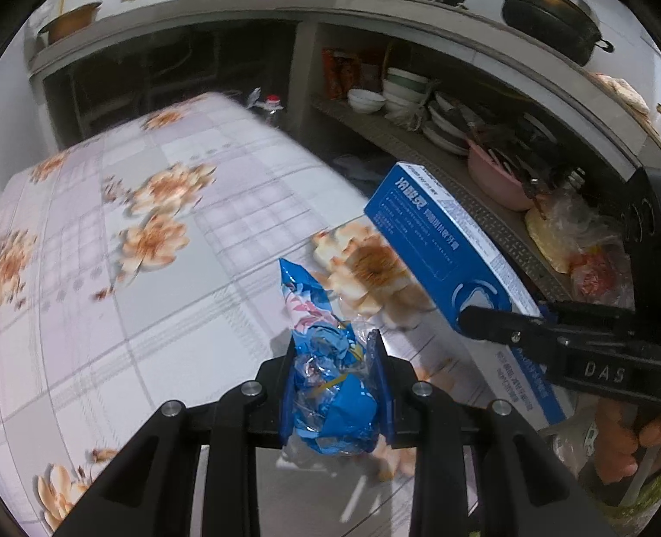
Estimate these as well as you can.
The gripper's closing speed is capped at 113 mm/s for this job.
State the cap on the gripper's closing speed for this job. The gripper's closing speed is capped at 113 mm/s.
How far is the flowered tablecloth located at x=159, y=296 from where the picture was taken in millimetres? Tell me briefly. 177mm, roughly.
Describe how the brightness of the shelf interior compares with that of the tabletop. The shelf interior is dim and shadowy, while the tabletop is much brighter.
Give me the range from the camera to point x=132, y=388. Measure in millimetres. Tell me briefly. Depth: 130mm.
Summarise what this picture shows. A black gripper holds a crumpled blue wrapper above a floral-covered table, while another gripper holds a blue and white box near a cluttered kitchen shelf.
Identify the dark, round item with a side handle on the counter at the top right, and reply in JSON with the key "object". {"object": "cooking pot"}
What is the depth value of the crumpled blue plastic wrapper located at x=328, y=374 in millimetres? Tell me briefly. I'd say 87mm.
